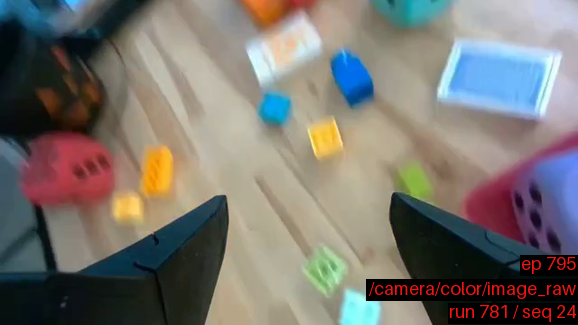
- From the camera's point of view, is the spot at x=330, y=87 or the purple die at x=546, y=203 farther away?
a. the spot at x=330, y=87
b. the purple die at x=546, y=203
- a
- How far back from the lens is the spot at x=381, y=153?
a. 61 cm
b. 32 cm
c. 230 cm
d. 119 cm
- b
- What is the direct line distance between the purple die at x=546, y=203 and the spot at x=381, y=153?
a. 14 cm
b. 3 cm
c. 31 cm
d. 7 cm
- a
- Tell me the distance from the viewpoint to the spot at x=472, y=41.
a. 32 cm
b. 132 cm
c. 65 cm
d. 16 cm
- a
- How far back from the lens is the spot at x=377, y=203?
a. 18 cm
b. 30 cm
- b
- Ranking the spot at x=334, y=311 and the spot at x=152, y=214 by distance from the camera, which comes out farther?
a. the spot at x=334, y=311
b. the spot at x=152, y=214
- b
